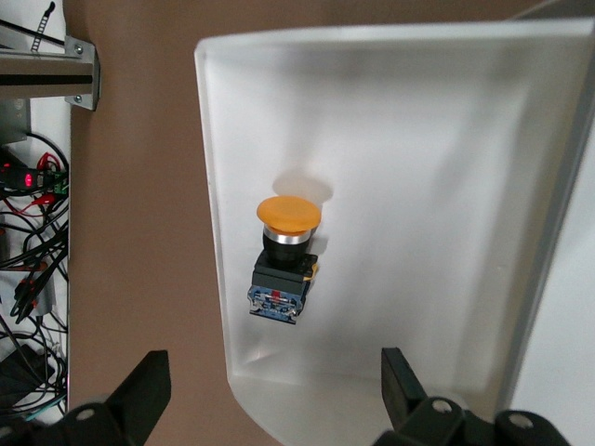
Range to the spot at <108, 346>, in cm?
Around 57.4 cm

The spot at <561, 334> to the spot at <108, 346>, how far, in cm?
Around 60.2 cm

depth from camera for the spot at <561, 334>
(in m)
Around 0.211 m

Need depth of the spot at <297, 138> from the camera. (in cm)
Around 21.9 cm

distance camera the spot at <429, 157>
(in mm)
Around 209 mm

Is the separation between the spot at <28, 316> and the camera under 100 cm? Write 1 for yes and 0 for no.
1

